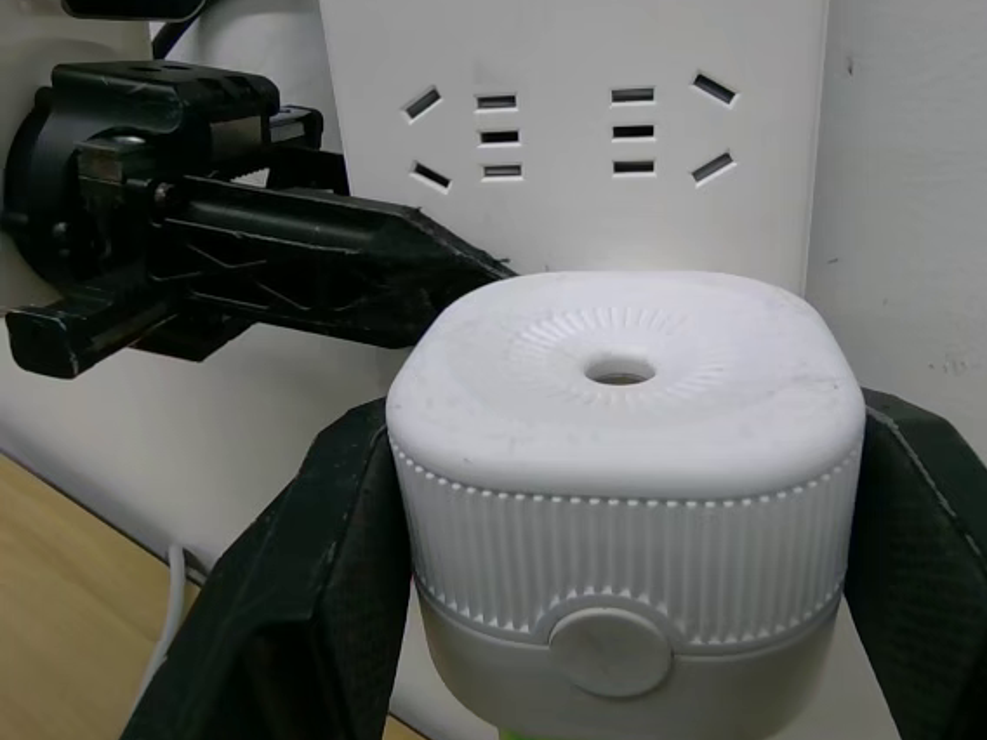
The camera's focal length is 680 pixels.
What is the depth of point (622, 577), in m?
0.068
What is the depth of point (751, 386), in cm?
7.6
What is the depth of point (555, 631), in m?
0.071
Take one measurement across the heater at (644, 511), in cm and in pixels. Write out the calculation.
Physical span: about 4.9 cm
Opposite edges: (405, 511), (852, 511)
Span in the image = 852 - 405 = 447 px
